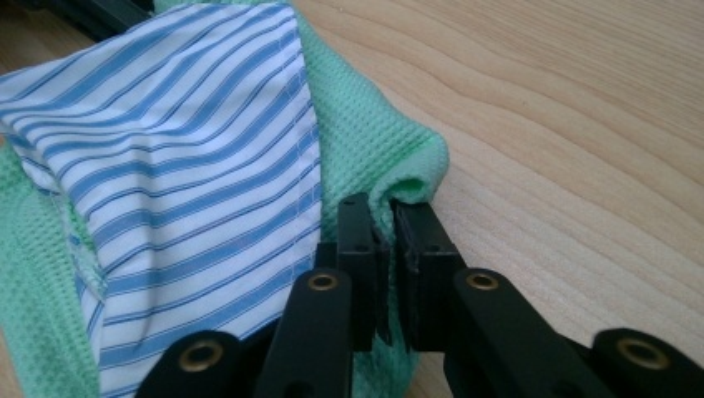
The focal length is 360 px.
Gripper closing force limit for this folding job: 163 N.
Does the camera see the surface at (x=163, y=116) from a shorter distance than the surface at (x=90, y=368)? Format: JSON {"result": false}
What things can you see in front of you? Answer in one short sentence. I see a green textured cloth, a blue and white striped cloth, a wood-grain surface and black gripper fingers.
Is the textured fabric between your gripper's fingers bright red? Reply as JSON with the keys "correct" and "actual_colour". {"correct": false, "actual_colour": "green"}
Say the depth of the surface at (x=246, y=317). Use centimetres. Format: JSON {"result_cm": 9.3}
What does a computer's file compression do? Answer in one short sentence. It encodes a file's data so that it takes up less storage space.
Is the striped cloth near (x=181, y=156) more in the foreground than the surface at (x=581, y=30)? Format: JSON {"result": true}
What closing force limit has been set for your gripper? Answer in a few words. 163 N
Distance from camera: which is greater, the surface at (x=572, y=246) or the surface at (x=449, y=22)? Format: JSON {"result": "surface at (x=449, y=22)"}
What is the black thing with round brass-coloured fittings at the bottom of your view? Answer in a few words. A robot gripper
